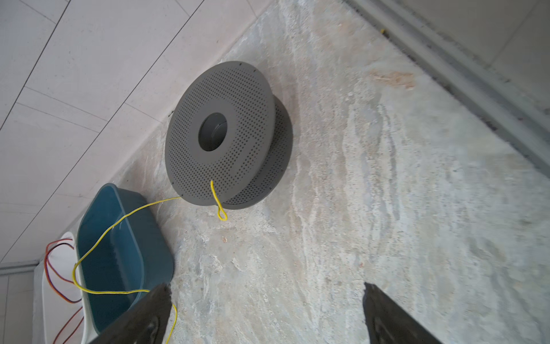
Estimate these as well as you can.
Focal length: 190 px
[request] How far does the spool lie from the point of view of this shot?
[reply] 26.2 cm
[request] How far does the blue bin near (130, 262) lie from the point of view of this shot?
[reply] 41.3 cm
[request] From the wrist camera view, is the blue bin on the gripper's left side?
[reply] yes
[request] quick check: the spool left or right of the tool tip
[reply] left
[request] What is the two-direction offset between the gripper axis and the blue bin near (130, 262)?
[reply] 28.3 cm left, then 23.4 cm down
